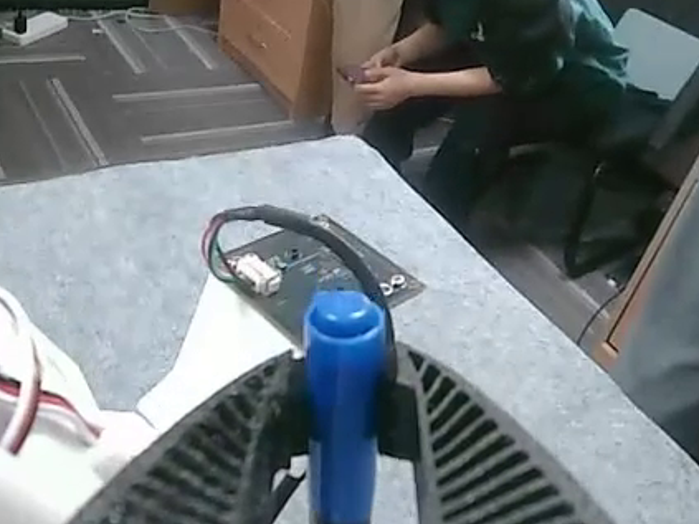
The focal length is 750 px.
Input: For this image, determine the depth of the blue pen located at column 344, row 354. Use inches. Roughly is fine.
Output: 5 inches
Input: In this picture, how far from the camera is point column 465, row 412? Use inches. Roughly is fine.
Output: 4 inches
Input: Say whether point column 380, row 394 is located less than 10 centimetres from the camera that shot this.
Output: no
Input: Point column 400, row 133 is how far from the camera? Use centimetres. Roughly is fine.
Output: 156 centimetres
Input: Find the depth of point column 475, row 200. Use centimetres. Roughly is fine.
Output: 156 centimetres
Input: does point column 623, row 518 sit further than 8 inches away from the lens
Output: yes
